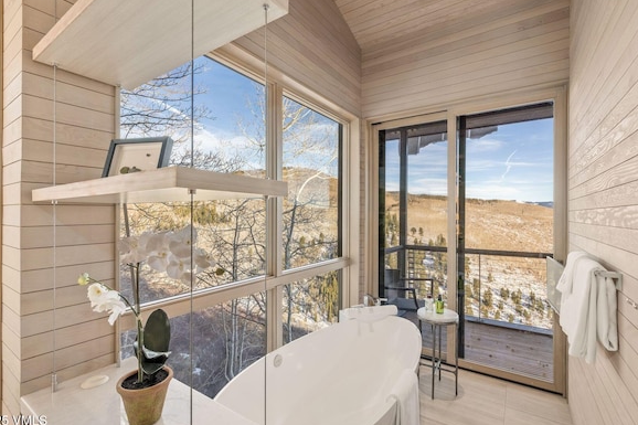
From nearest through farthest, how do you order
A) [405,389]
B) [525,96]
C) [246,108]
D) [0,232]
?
1. [0,232]
2. [405,389]
3. [246,108]
4. [525,96]

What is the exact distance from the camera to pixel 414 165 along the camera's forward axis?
10.3 feet

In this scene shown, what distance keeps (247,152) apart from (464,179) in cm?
197

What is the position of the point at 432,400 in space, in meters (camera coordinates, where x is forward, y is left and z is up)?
(2.41, -0.85, -1.41)

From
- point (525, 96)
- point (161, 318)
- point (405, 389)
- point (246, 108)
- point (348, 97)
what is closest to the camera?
point (161, 318)

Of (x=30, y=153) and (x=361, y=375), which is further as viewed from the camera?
(x=361, y=375)

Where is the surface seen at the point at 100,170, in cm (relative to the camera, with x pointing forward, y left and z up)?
(126, 87, 17)

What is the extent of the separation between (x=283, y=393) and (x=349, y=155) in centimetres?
227

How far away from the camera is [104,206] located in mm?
1280

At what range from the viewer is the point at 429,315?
2646 mm

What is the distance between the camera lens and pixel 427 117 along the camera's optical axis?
3.05m

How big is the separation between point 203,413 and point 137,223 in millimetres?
796

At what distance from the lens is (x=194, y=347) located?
1801 mm

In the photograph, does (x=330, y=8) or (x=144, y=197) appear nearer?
(x=144, y=197)

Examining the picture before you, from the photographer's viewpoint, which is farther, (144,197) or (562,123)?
(562,123)

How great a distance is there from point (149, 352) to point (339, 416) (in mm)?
1563

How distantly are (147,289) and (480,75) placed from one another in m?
2.93

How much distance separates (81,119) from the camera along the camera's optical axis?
1.20m

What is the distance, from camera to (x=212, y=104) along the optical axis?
6.00 feet

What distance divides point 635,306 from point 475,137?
2101mm

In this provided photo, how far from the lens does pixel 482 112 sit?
276 cm

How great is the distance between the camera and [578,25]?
199cm

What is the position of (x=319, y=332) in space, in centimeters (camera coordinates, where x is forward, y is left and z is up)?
(222, 0, -83)
